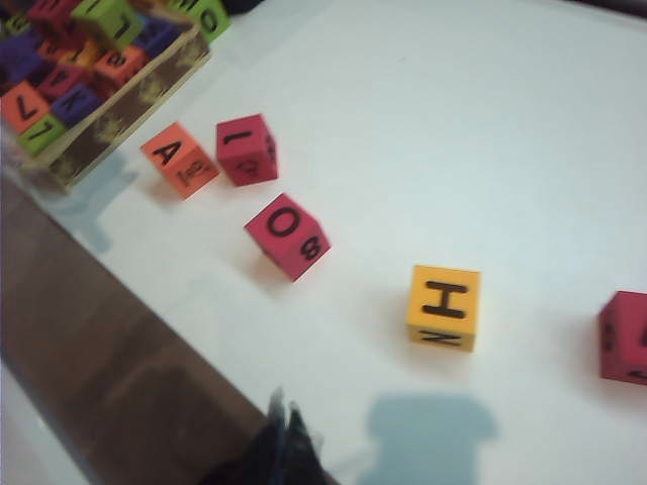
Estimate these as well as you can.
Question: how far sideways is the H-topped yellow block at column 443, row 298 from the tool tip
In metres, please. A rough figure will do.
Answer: 0.09 metres right

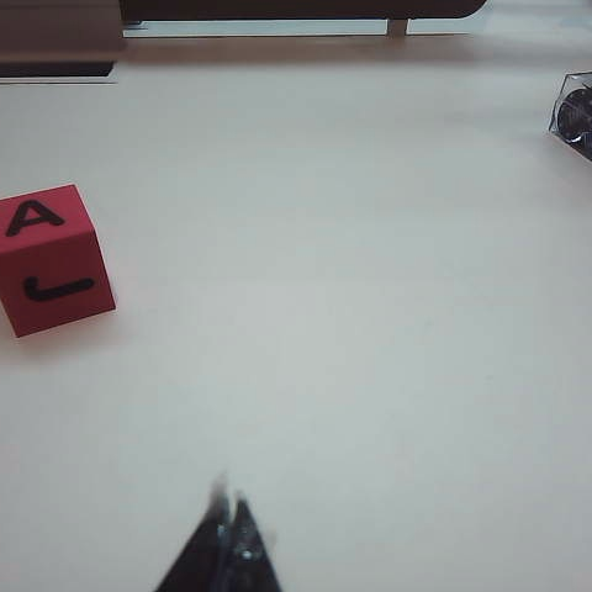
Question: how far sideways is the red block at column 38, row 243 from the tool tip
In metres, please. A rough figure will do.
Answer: 0.11 metres left

